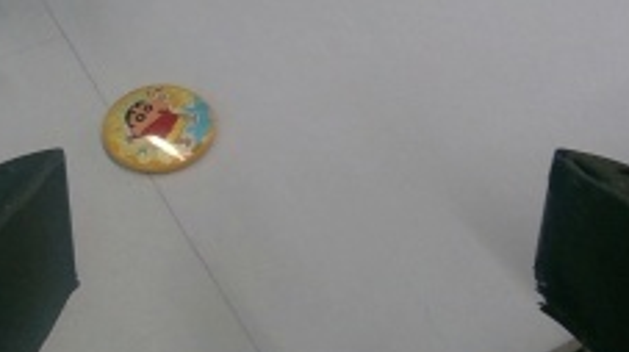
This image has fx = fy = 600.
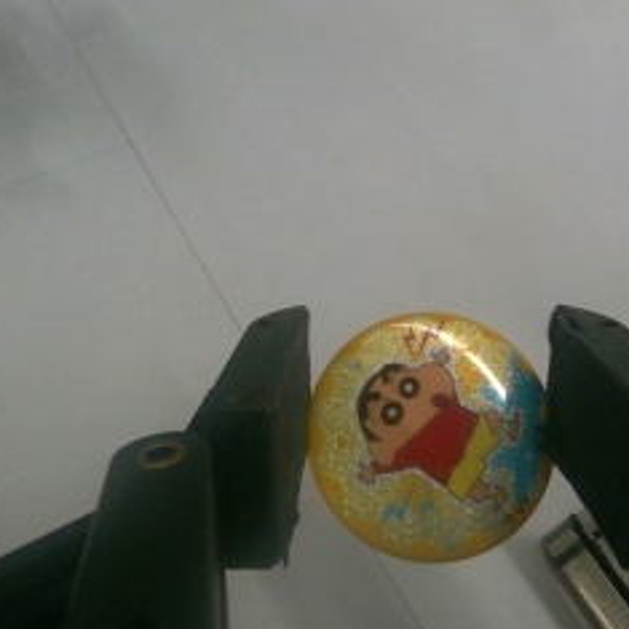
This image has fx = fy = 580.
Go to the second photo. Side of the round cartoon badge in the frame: right.
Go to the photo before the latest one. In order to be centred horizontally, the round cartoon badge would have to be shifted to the right.
